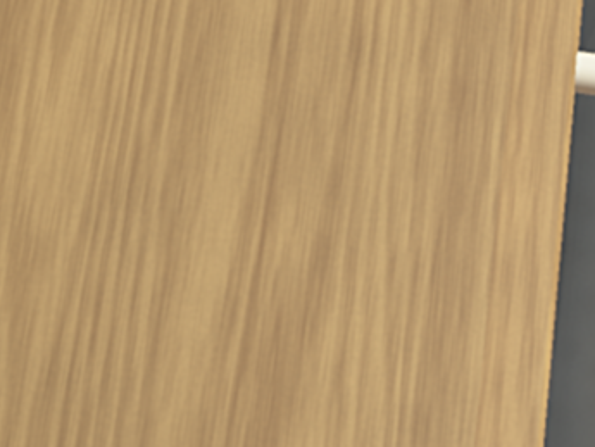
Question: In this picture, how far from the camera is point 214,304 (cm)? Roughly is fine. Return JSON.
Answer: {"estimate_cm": 30}

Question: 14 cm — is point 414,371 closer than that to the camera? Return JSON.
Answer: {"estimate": false}

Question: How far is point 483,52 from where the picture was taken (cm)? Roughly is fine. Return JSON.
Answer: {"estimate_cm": 32}

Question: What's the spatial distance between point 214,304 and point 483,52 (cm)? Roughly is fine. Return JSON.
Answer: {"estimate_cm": 6}

